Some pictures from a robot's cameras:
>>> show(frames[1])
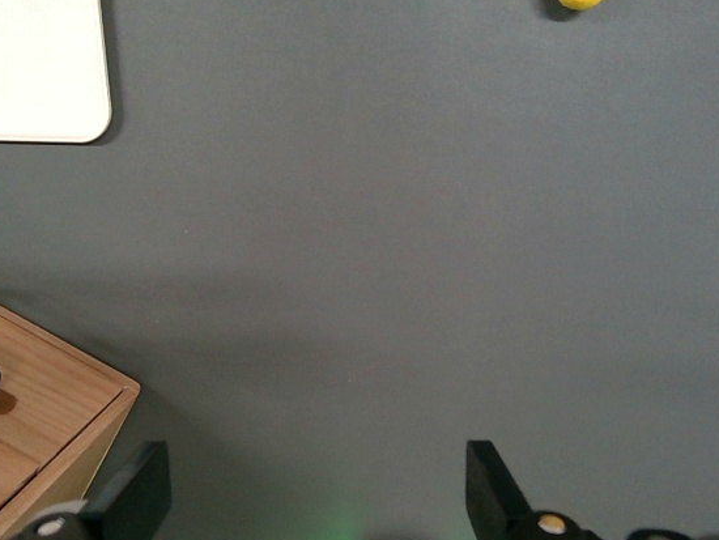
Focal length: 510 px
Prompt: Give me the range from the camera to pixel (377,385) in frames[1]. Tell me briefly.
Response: The depth of pixel (377,385) in frames[1] is 23 in.

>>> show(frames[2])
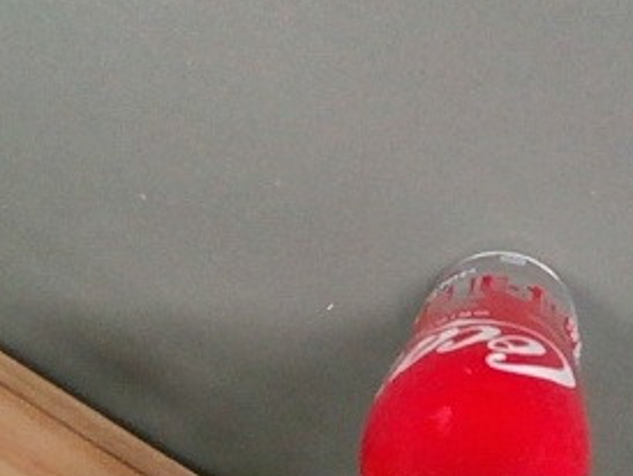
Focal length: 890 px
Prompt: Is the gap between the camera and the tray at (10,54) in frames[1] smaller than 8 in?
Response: No.

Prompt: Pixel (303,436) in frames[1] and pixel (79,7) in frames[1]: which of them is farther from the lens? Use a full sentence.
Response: Of pixel (303,436) in frames[1] and pixel (79,7) in frames[1], the one farther from the camera is pixel (303,436) in frames[1].

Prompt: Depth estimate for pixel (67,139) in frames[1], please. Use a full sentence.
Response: Seen from the camera, pixel (67,139) in frames[1] lies at a depth of 20 in.

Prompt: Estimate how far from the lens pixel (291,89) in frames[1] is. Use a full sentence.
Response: The picture puts pixel (291,89) in frames[1] at a depth of 19 in.

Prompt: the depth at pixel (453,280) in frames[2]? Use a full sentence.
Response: The picture puts pixel (453,280) in frames[2] at a depth of 11 in.

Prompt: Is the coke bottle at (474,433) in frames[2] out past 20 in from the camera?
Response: No.

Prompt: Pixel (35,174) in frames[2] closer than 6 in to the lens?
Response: No.

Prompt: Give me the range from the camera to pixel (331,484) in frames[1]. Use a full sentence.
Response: The estimated depth of pixel (331,484) in frames[1] from the camera is 24 in.

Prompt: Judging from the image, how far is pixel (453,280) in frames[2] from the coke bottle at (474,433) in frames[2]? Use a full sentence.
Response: The actual distance between pixel (453,280) in frames[2] and the coke bottle at (474,433) in frames[2] is close to 4 in.

